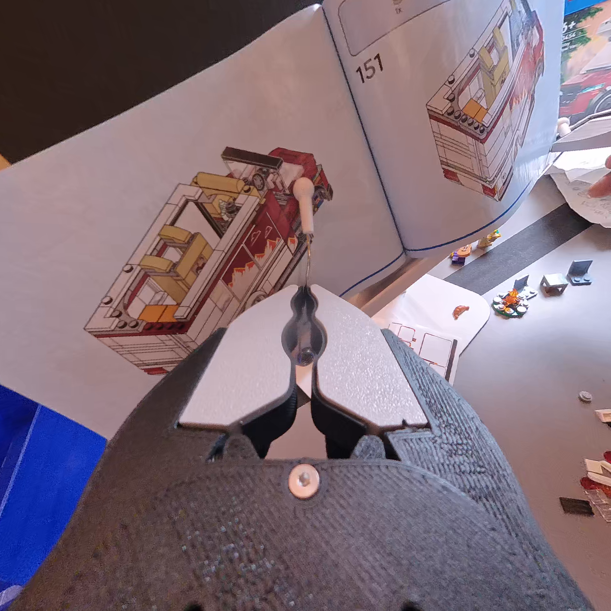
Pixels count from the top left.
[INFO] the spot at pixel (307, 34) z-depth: 10.8 cm.
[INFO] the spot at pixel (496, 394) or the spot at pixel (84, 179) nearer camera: The spot at pixel (84, 179).
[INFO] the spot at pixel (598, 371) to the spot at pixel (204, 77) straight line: 36.1 cm.
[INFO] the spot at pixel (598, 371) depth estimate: 22.9 cm.
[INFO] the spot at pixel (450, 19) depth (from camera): 11.7 cm.
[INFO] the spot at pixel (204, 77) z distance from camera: 10.3 cm.
